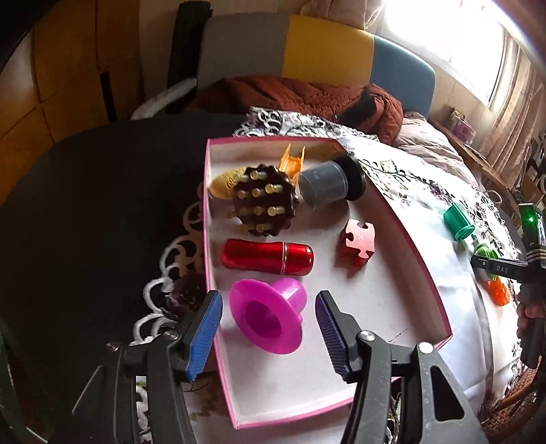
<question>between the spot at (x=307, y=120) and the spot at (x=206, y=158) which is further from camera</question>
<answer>the spot at (x=307, y=120)</answer>
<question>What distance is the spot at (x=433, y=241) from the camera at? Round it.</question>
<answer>9in</answer>
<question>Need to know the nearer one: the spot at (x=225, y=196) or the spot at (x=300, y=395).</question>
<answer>the spot at (x=300, y=395)</answer>
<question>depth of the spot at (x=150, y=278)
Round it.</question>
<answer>7in</answer>
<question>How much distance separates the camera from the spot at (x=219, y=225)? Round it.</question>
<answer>8in</answer>
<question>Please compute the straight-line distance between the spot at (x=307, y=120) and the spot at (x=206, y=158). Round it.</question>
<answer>10in</answer>
